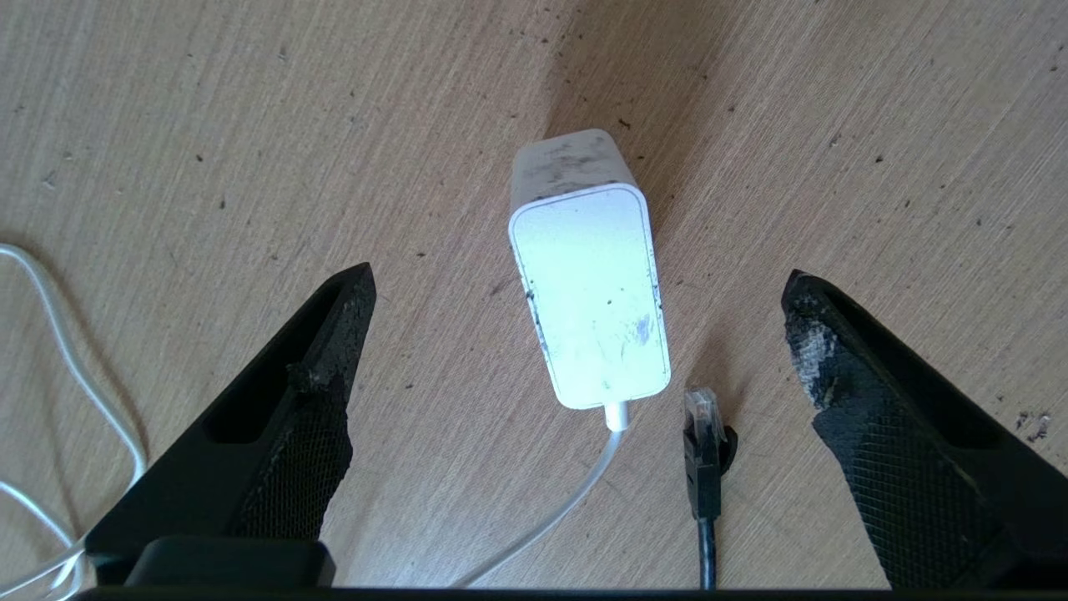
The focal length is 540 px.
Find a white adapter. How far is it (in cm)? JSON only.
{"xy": [580, 234], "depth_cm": 10.8}
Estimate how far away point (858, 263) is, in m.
0.161
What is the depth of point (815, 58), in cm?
14.8
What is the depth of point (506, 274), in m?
0.170
